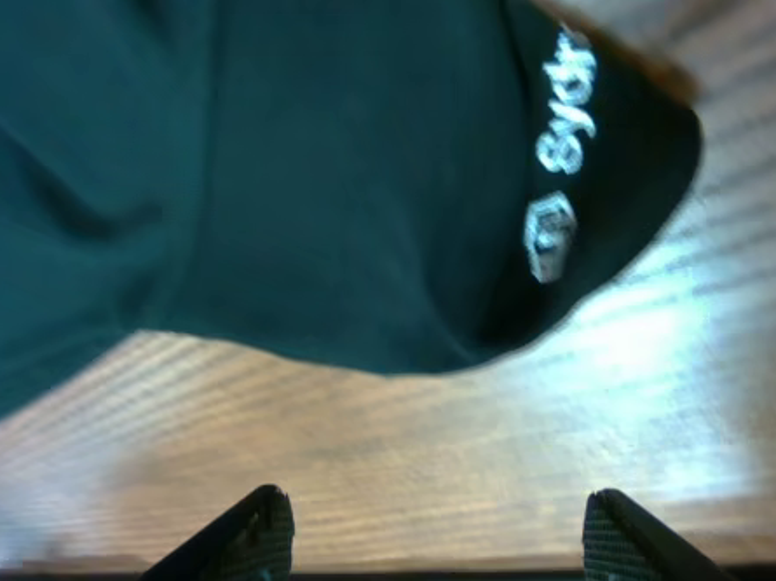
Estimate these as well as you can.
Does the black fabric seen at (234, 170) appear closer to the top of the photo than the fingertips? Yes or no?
yes
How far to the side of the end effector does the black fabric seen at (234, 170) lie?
left 0.058 meters
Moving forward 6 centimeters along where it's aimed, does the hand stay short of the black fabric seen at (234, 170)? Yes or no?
yes
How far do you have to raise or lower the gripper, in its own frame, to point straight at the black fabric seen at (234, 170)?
up 0.041 meters
